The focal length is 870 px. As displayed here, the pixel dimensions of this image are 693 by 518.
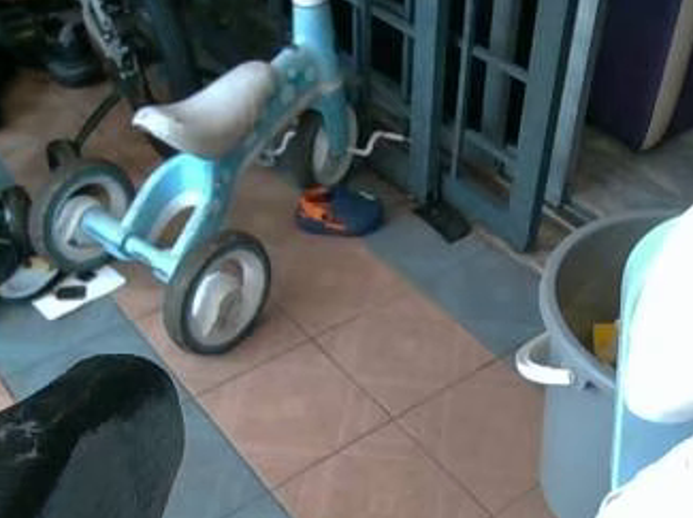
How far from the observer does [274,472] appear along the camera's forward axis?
1.053 m

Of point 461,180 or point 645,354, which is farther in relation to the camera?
point 461,180

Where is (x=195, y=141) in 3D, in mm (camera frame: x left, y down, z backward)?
(196, -150, -1168)

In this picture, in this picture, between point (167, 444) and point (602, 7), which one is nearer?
point (167, 444)

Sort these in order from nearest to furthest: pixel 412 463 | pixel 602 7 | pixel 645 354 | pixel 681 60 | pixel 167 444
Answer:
pixel 167 444, pixel 645 354, pixel 412 463, pixel 602 7, pixel 681 60

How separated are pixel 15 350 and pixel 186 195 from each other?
32.4 centimetres

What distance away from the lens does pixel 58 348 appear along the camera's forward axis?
4.053ft

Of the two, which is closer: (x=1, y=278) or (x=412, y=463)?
(x=412, y=463)

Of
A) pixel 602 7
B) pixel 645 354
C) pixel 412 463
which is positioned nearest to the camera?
pixel 645 354

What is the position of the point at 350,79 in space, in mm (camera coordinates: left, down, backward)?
(-9, -288, -1453)

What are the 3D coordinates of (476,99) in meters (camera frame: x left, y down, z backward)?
(-0.197, -0.238, -1.327)

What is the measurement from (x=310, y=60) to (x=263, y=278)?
34.0cm

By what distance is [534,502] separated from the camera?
1000mm

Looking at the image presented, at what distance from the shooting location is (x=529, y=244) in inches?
51.36

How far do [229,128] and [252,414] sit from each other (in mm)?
386

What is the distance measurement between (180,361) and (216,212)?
214mm

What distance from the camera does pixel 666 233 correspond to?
36.0 cm

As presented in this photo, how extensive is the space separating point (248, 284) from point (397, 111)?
0.420 m

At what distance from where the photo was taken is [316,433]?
3.589 feet

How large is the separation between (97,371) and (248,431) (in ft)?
3.416

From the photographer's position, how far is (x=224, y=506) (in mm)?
1018

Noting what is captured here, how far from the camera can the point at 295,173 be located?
145.2cm

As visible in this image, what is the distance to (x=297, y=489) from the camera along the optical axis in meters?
1.032
